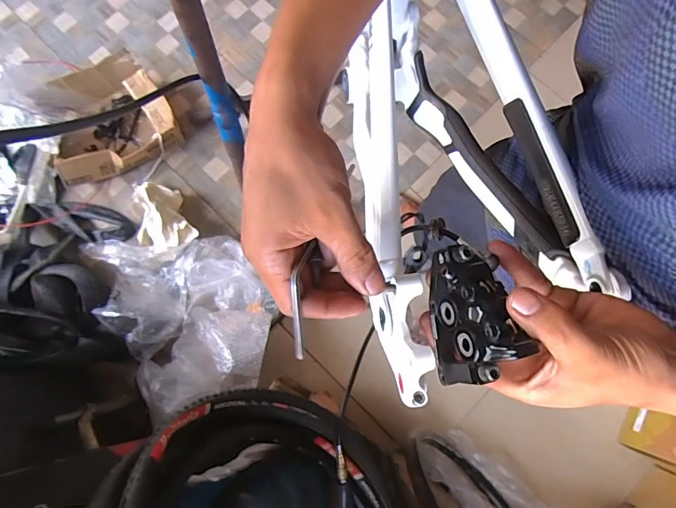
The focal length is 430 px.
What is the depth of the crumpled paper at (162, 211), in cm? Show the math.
Edges: (161, 185), (161, 248)
Real size ≈ 19.3 cm
Size in pixels = 248 − 185 = 63 px
Distance from the camera = focal length × real size ÷ size in pixels = 430 × 19.3 ÷ 63 = 131.7 cm
